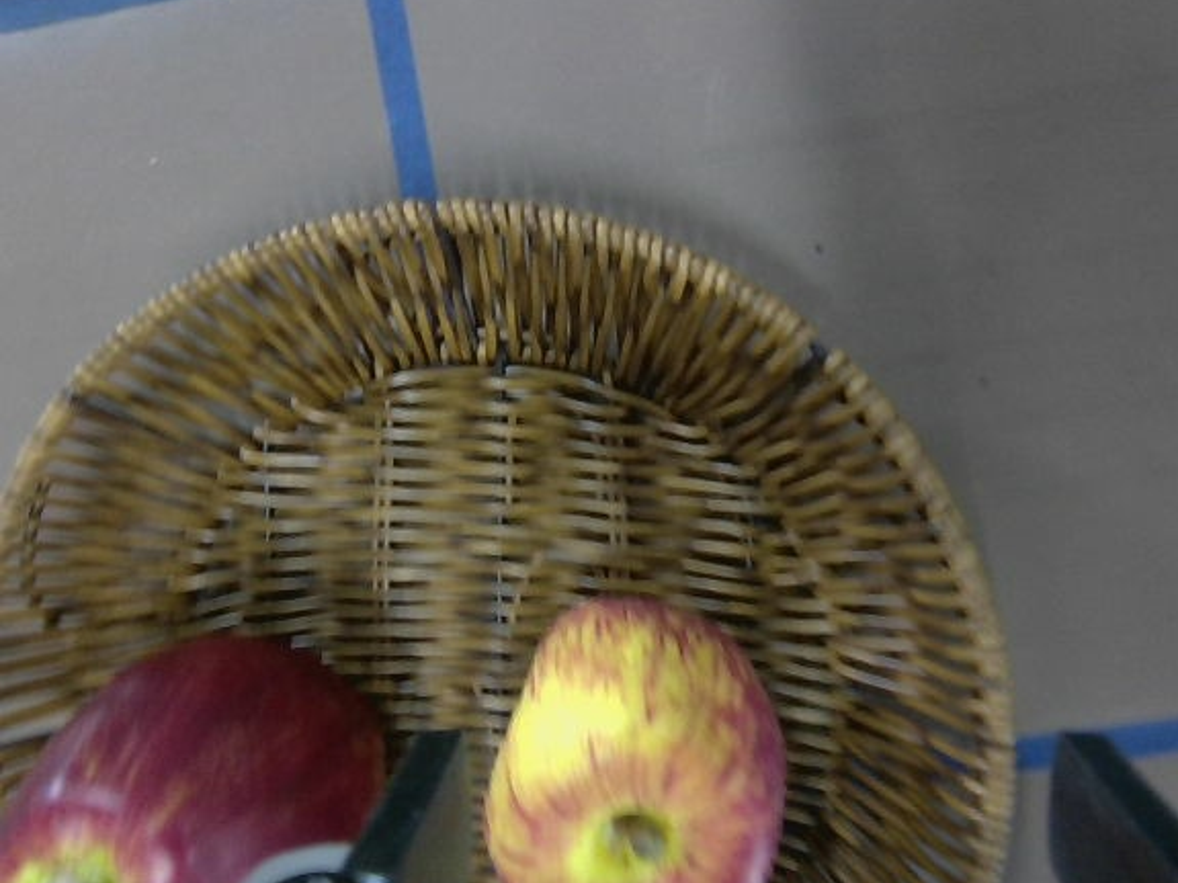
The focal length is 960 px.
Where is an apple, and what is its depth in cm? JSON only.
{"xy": [640, 773], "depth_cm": 18.9}
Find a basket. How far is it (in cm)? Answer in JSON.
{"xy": [412, 427], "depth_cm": 25.3}
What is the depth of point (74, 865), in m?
0.186
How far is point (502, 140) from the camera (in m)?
0.247
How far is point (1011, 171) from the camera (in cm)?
24.1
